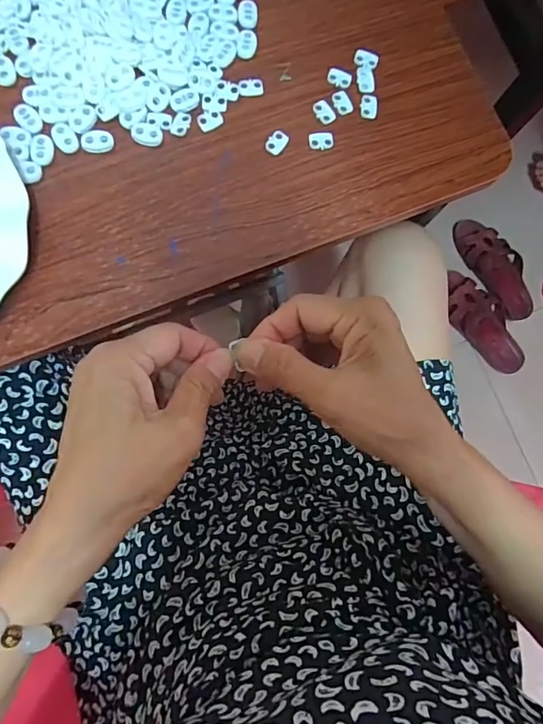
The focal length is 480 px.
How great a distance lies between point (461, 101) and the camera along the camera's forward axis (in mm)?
385

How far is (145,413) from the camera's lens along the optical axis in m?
0.233

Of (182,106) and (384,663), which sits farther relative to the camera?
(182,106)

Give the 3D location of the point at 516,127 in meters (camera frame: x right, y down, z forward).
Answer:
(0.244, -0.234, 0.474)

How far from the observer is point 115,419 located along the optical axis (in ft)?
0.728

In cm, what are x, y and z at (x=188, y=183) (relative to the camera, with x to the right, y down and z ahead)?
(-6.3, -13.5, 35.9)

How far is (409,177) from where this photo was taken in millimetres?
376

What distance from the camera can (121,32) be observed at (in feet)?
1.151

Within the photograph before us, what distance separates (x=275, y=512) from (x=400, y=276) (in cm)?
26.0

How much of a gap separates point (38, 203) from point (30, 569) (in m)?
0.254

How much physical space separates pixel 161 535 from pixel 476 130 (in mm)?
427

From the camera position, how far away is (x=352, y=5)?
15.33 inches

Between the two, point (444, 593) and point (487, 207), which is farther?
point (487, 207)

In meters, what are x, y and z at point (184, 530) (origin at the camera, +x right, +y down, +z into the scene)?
(-0.077, 0.149, 0.421)

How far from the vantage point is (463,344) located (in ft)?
3.069

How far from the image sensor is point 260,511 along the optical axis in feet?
1.385

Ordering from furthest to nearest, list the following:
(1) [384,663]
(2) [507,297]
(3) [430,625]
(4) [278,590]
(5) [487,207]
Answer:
(5) [487,207] > (2) [507,297] > (4) [278,590] > (3) [430,625] > (1) [384,663]

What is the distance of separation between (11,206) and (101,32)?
149mm

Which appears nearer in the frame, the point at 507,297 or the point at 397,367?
the point at 397,367

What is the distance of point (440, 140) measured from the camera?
0.380m

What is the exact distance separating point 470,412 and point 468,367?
3.77 inches

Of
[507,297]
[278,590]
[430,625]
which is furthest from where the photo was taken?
[507,297]

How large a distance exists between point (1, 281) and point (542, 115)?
1.201m
